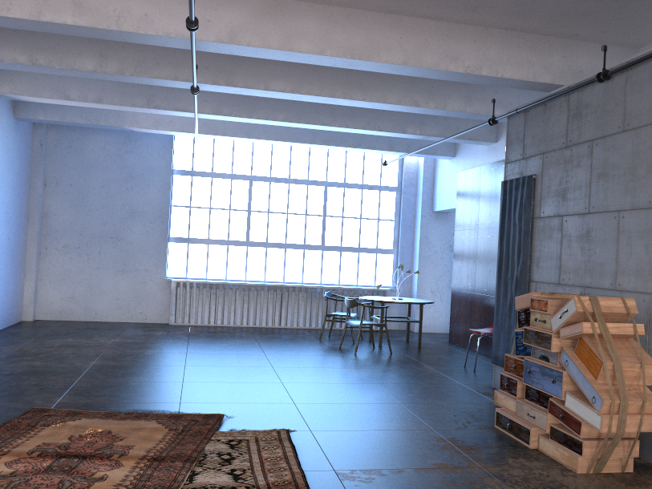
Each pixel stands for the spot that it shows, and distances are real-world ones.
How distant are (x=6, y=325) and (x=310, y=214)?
585 cm

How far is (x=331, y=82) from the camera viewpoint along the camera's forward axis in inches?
351

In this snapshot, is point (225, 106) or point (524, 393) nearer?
point (524, 393)

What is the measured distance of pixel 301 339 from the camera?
12.4 metres

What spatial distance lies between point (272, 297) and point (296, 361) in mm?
4282

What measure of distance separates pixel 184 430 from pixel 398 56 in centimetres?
411

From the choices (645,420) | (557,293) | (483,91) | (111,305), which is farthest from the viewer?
(111,305)

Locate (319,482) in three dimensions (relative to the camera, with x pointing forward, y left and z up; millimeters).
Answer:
(4708, 40, -1577)

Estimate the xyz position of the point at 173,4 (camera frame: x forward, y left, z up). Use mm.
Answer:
(6807, 1423, 2250)

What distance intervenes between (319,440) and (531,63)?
448cm

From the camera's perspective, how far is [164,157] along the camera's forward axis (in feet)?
45.9

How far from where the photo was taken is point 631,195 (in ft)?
19.3

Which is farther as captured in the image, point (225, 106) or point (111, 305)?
point (111, 305)

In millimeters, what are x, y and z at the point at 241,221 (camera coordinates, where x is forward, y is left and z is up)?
(14365, 1673, 455)

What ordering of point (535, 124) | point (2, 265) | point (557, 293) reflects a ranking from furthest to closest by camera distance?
point (2, 265) → point (535, 124) → point (557, 293)

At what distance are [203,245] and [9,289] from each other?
353cm

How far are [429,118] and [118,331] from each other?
6.34m

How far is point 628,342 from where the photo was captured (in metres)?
5.31

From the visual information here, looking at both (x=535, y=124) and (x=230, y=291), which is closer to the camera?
(x=535, y=124)

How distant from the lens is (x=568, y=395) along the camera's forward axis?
531 cm

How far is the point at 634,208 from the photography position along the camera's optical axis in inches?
229

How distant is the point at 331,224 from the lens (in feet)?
48.1

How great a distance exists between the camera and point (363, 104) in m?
9.19
